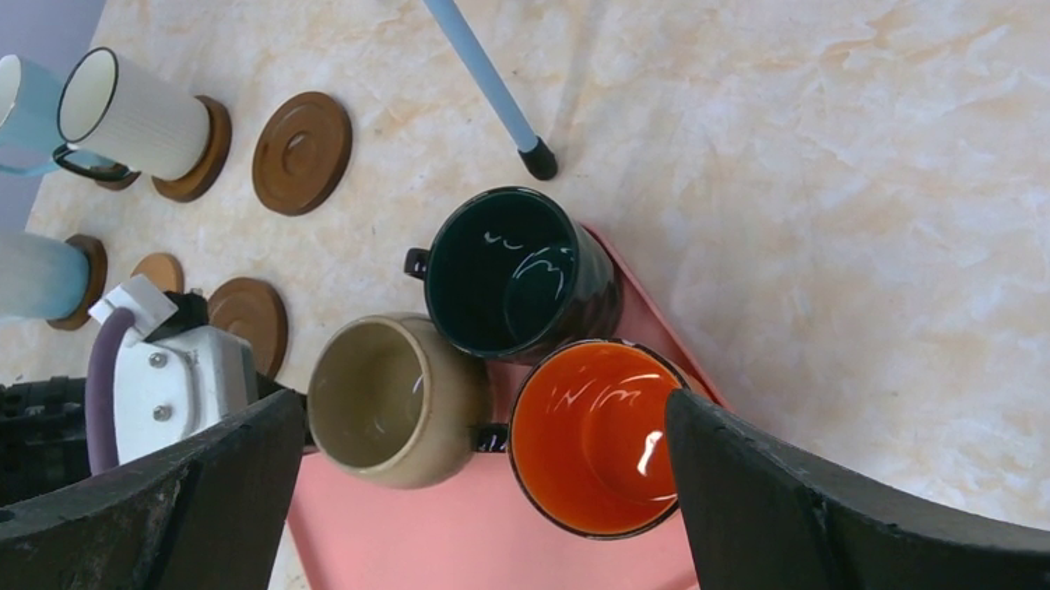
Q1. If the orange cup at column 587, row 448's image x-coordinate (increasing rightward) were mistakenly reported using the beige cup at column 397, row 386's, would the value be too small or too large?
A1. Too small

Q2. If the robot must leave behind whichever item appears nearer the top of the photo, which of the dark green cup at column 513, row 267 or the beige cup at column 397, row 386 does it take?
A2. The beige cup

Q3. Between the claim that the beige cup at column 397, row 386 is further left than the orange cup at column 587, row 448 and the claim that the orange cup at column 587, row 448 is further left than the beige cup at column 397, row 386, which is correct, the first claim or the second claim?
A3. The first claim

